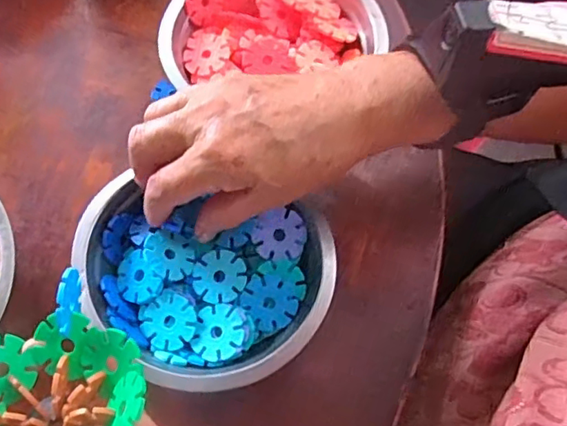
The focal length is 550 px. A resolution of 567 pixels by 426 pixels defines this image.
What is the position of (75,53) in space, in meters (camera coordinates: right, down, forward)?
(-0.160, -0.121, 0.419)

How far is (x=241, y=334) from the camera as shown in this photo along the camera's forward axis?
30.0 centimetres

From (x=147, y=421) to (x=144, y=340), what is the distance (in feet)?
0.200

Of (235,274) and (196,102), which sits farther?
(235,274)

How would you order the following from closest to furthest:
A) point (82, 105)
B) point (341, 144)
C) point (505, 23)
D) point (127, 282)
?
point (505, 23)
point (341, 144)
point (127, 282)
point (82, 105)

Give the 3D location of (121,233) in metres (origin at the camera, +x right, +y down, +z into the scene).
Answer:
(-0.100, 0.012, 0.329)

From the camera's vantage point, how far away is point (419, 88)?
0.950 ft

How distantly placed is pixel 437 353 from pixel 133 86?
0.285m

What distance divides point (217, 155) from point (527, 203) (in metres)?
0.261

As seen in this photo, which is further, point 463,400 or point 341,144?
point 463,400

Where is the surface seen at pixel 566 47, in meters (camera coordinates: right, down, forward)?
(0.117, -0.068, 0.262)

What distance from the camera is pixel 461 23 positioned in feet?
0.813

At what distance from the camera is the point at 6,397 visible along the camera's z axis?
8.99 inches

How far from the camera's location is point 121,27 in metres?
0.430

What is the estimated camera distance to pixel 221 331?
0.302 m

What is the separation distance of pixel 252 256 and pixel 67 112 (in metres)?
0.185

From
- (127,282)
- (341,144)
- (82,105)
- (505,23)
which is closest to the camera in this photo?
(505,23)

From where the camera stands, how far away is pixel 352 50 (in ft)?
1.302

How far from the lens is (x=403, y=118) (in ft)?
0.948

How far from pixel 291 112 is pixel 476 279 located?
199 millimetres

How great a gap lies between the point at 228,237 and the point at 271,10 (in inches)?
6.68

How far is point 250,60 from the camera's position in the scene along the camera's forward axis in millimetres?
383

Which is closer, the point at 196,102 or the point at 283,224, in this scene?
the point at 196,102
